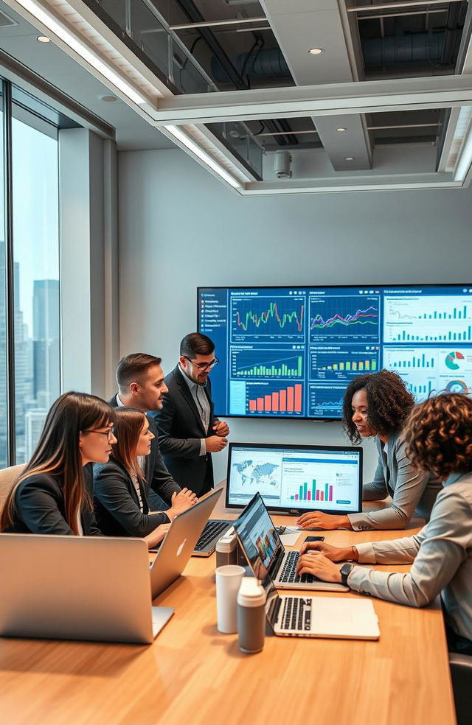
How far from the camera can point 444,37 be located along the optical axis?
3.66m

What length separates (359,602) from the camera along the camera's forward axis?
6.30ft

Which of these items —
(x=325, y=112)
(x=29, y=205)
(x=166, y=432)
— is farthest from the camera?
(x=29, y=205)

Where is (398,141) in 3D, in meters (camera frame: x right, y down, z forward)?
(1.17, -1.59, 4.98)

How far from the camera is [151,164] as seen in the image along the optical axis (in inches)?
212

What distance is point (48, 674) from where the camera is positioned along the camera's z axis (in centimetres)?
153

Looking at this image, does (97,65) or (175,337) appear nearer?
(97,65)

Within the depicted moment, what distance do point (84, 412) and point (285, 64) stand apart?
2682 millimetres

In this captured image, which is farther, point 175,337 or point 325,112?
point 175,337

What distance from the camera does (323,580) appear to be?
6.86 ft

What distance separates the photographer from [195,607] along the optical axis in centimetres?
191

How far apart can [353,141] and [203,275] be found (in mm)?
1575

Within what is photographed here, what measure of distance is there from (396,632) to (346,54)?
7.42ft

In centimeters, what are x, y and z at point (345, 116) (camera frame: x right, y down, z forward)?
(60, -135, 381)

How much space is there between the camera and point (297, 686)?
146cm

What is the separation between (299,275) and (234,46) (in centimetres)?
170

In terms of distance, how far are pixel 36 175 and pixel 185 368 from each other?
199 cm

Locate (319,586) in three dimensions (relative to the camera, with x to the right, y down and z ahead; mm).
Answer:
(245, 658, 2037)

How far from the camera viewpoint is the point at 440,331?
15.8 ft

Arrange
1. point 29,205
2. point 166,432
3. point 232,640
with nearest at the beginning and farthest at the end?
point 232,640
point 166,432
point 29,205

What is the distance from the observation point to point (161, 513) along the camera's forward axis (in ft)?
8.34

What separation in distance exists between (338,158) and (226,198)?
94 cm

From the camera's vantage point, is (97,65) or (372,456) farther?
(372,456)
